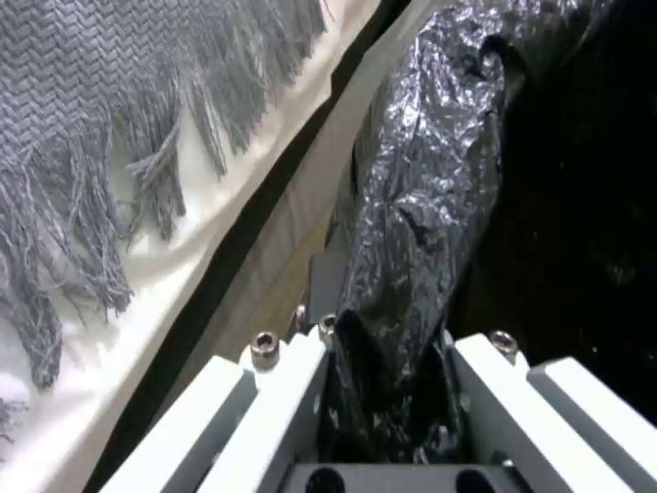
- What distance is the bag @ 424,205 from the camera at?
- 9.8 centimeters
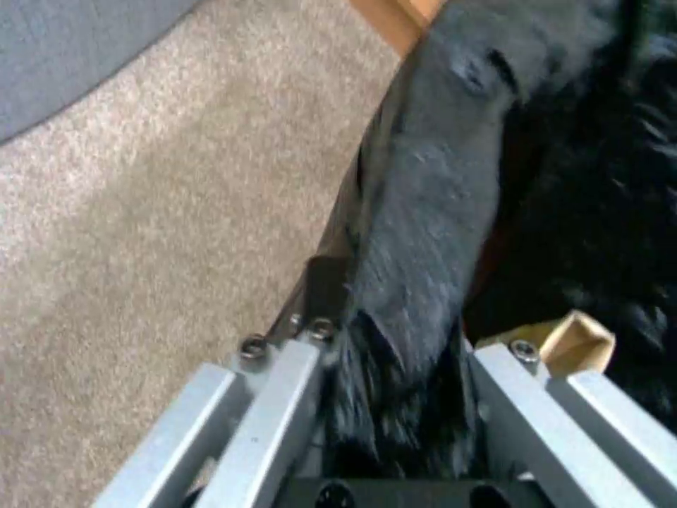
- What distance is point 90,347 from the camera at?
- 29.1 centimeters
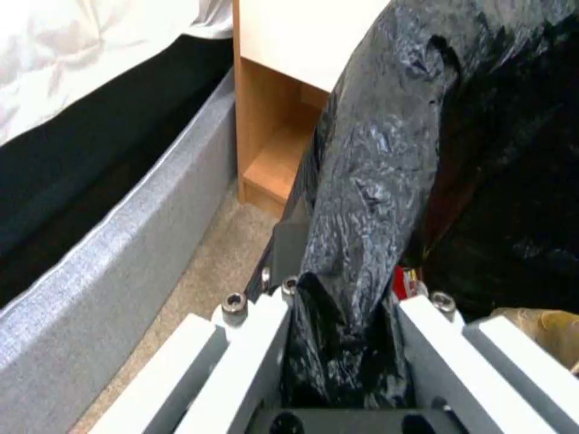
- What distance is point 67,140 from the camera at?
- 34.1 centimeters
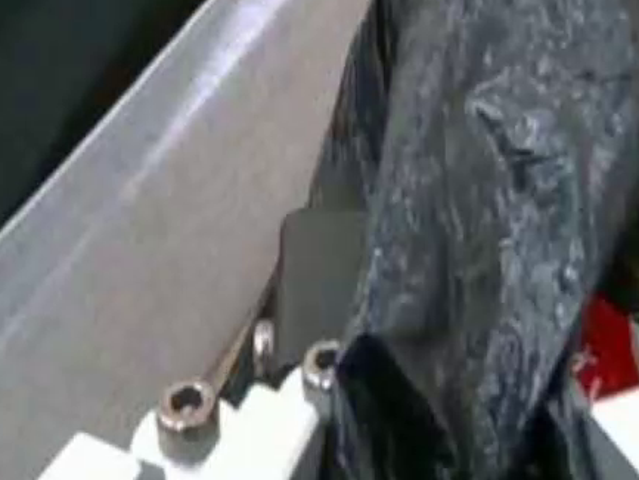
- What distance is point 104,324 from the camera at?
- 43.9 centimeters
